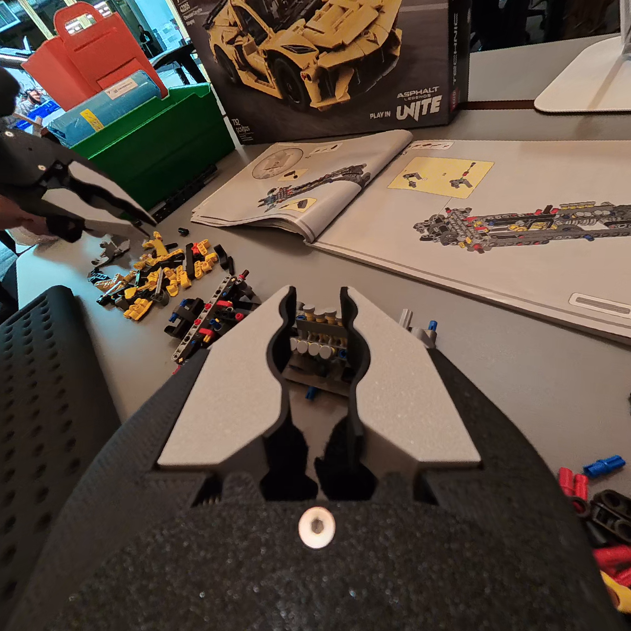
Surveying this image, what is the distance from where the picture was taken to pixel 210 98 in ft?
1.68

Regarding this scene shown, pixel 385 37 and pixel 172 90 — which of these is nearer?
pixel 385 37

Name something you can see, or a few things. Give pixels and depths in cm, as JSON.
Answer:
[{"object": "open instruction booklet", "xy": [507, 257], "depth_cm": 21.1}, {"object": "part-built chassis", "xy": [319, 344], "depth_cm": 18.3}, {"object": "green bin", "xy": [151, 144], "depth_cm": 48.8}]

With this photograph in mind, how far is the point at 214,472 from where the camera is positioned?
0.205ft

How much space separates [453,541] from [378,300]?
193mm

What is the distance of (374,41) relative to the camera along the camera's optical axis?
33.7cm

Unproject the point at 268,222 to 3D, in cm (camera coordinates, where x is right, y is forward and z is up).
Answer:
(-5.0, 32.7, 10.0)

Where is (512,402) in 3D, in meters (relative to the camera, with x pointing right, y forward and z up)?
(0.105, 0.156, -0.047)

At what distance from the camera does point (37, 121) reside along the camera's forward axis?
105.2cm

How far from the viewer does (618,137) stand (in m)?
0.25

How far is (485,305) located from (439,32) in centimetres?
29.5

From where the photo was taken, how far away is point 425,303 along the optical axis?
0.21 metres

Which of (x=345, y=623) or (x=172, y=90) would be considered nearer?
(x=345, y=623)

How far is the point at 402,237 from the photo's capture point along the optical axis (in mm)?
262

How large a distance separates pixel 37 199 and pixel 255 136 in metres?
0.34

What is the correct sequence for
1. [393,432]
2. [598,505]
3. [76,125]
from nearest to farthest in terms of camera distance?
[393,432] → [598,505] → [76,125]

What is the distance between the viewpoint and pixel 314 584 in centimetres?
4.3

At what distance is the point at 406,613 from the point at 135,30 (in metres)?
7.51
